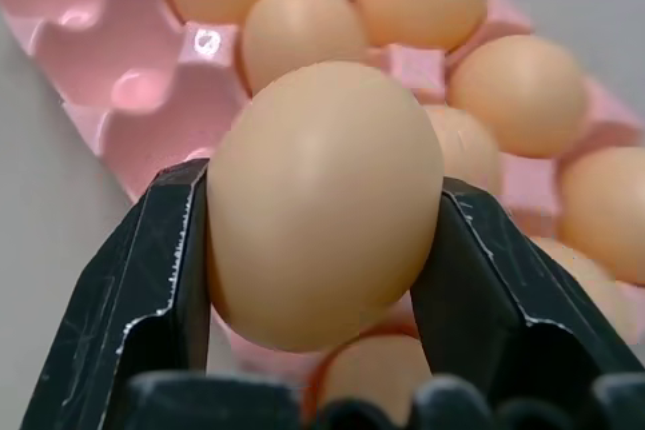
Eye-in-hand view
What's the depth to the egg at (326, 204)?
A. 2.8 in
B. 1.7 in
A
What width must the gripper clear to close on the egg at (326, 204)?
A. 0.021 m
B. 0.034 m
B
